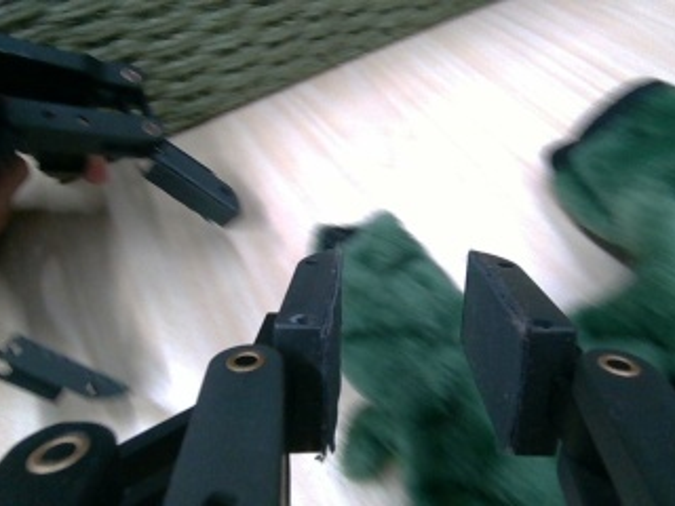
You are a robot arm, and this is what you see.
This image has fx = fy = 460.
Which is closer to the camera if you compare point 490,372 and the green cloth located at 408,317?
point 490,372
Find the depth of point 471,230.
around 8 in
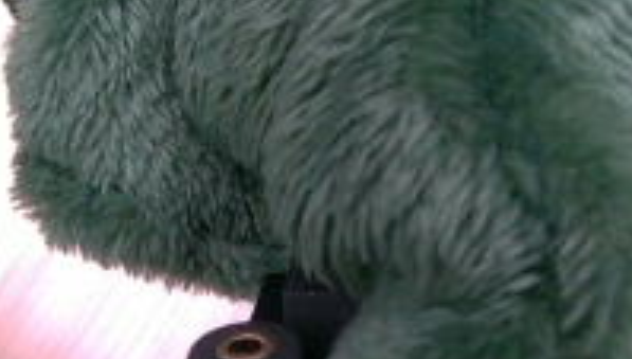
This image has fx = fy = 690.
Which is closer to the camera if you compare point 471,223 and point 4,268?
point 471,223
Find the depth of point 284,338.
around 3 in
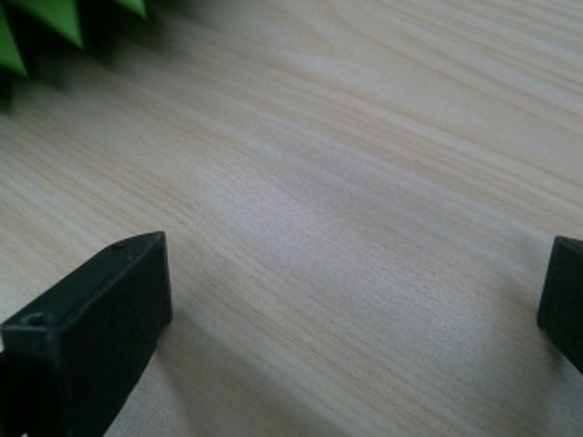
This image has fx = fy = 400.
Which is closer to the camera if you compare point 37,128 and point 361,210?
point 361,210
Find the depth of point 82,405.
around 2 in
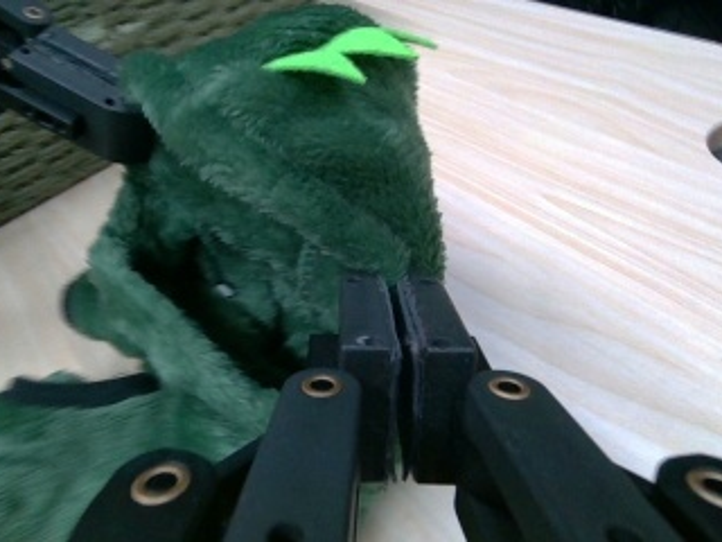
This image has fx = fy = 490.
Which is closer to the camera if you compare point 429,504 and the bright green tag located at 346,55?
the bright green tag located at 346,55
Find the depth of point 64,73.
around 5 in
